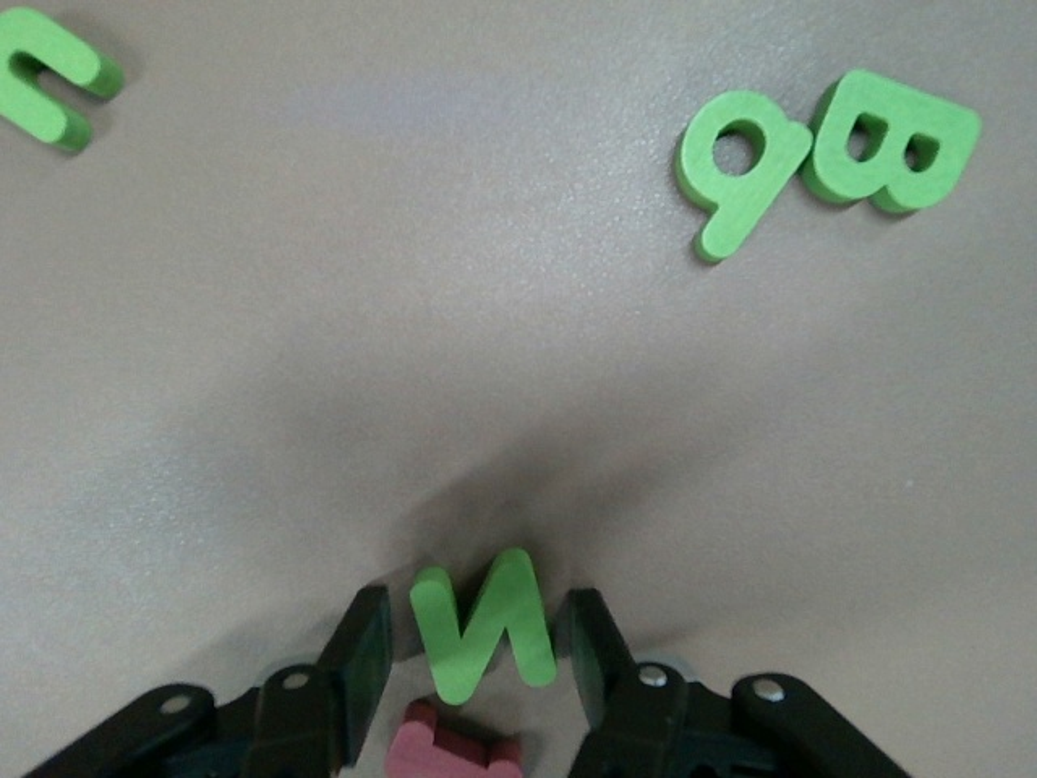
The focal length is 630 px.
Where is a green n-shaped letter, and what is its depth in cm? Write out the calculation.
Position in the image: (509, 607)
Opposite edges: (423, 641), (543, 613)
Size in the image = sqrt((543 - 423)^2 + (641 - 613)^2) = 123 px
Actual size ≈ 2.9 cm
Distance = focal length * actual size / size in the image = 630 * 2.9 / 123 = 14.9 cm
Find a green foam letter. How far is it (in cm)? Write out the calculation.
Position in the image: (904, 120)
Opposite edges: (813, 123), (958, 177)
Size in the image = sqrt((958 - 813)^2 + (177 - 123)^2) = 155 px
Actual size ≈ 3.2 cm
Distance = focal length * actual size / size in the image = 630 * 3.2 / 155 = 13.0 cm
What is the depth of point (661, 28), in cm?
13.5
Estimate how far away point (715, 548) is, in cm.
14.8
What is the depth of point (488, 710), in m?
0.156
